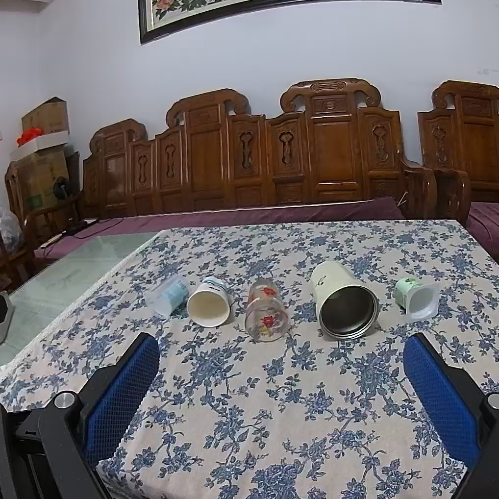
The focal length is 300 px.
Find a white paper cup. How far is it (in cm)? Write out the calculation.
Pixel: (208, 304)
Endpoints: (196, 290), (228, 318)
Size in the image = √((228 - 196)² + (318 - 290)²) = 43 px
True size ≈ 7.2 cm
Distance from the camera = focal length · true size / size in the image = 300 · 7.2 / 43 = 50.2 cm
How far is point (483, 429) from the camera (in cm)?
5.7
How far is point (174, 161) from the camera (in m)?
1.666
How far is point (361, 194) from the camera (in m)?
1.464
